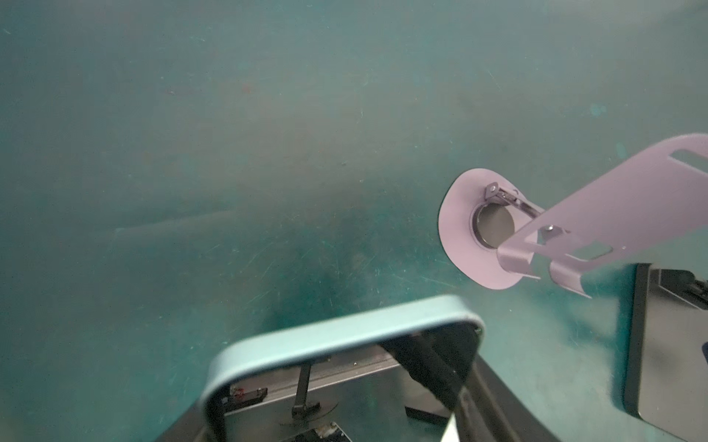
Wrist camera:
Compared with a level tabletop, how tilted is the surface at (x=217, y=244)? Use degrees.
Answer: Roughly 0 deg.
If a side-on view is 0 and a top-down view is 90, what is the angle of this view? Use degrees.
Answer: Roughly 74 deg.
